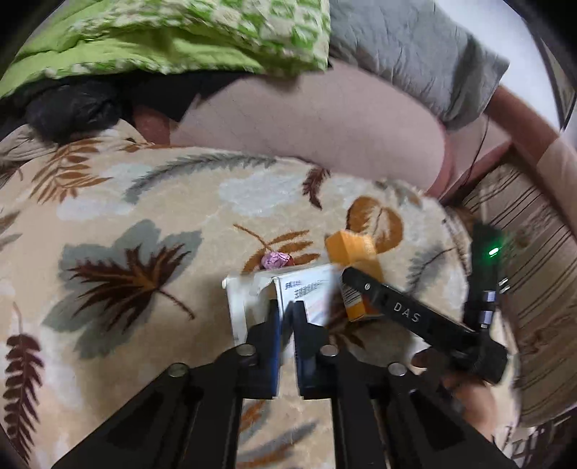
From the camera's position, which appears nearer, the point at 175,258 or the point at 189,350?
the point at 189,350

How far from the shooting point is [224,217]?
9.19 inches

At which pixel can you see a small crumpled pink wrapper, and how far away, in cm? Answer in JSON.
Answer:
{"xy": [276, 259], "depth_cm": 20.6}

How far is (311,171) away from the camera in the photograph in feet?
1.164

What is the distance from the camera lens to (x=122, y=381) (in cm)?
11.0

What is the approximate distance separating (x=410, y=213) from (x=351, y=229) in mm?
193

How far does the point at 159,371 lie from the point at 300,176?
31.2cm

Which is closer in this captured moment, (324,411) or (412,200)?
(324,411)

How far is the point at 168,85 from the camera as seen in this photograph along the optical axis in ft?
0.778

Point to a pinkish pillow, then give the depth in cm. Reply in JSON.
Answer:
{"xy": [306, 122], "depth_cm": 33.0}

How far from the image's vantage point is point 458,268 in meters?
0.343

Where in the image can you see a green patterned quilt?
(173, 39)

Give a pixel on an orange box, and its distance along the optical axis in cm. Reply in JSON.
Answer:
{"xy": [355, 252], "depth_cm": 23.4}

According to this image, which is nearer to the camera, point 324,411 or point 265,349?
point 265,349

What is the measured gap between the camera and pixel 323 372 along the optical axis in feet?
0.232

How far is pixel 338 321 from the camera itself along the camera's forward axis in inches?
8.21

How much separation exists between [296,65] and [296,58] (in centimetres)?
1.6

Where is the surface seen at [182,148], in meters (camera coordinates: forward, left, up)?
(0.292, 0.159, 0.155)

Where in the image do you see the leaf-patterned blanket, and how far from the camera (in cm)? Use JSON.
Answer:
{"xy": [144, 202], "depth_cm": 20.9}

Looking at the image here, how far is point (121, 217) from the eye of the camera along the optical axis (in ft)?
0.618

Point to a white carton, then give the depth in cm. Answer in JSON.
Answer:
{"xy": [310, 288], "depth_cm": 16.0}

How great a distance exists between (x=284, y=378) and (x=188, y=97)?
390mm

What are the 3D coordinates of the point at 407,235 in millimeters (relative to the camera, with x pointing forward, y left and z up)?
(340, -212, 23)
